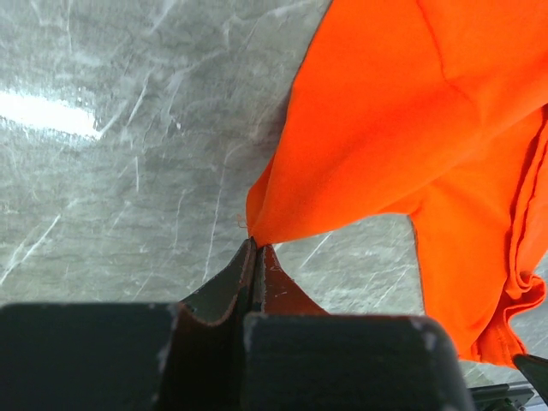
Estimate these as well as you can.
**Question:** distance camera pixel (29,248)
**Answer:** 18.1 centimetres.

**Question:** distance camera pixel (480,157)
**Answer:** 25.6 centimetres.

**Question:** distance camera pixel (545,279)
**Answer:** 39.6 centimetres.

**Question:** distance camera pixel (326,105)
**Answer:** 19.2 centimetres.

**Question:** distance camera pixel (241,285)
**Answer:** 9.2 centimetres.

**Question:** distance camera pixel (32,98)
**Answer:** 14.8 centimetres.

